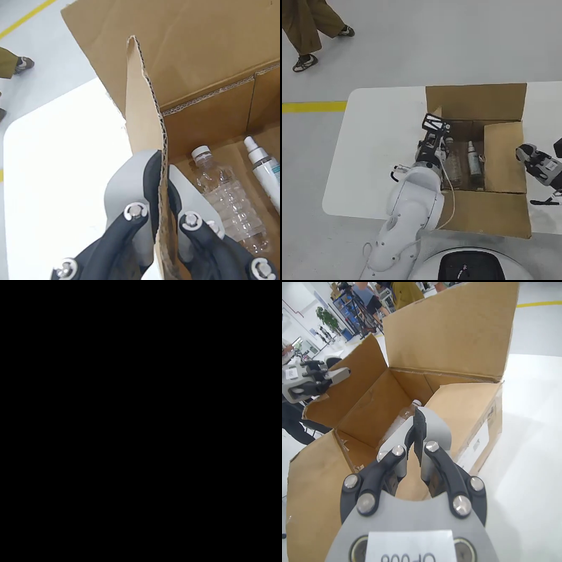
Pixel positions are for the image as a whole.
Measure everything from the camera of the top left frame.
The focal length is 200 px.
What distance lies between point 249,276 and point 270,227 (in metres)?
0.282

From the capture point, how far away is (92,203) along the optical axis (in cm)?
42.2

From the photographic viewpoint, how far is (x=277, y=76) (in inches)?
8.34

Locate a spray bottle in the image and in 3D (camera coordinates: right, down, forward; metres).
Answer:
[277,187], at (0.195, 0.065, 0.257)

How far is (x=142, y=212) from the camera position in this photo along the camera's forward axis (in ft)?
0.284

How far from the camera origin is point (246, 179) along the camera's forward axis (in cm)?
31.2

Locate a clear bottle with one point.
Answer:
(230, 200)

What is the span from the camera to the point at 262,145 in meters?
0.319

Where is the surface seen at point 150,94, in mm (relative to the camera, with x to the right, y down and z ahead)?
(7, -27, 129)

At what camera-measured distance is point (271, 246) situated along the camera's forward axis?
26.2 cm

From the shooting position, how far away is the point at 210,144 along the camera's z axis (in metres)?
0.338

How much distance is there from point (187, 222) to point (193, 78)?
0.571ft

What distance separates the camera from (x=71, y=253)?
0.404 m

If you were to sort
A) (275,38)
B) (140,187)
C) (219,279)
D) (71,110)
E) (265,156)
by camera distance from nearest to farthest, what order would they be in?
(219,279) → (140,187) → (275,38) → (265,156) → (71,110)

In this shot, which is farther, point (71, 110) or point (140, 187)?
point (71, 110)

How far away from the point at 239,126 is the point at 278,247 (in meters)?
0.193

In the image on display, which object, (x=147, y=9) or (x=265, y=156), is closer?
(x=147, y=9)

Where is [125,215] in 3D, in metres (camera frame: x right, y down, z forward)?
(-0.007, 0.033, 0.085)

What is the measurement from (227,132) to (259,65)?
12.8 cm
